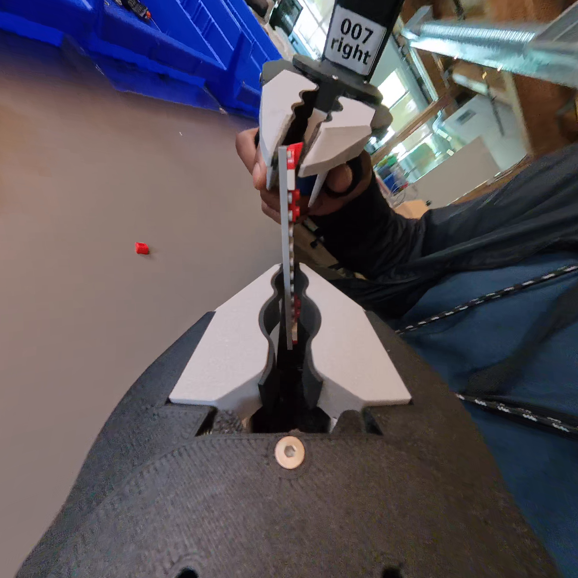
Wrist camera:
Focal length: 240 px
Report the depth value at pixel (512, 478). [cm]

15 cm

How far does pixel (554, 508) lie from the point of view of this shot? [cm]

14 cm

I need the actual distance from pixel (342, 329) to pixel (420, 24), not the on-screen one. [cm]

705 cm

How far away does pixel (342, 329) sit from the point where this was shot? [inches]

3 in

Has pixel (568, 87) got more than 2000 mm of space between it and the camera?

yes

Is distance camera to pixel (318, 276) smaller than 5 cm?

no

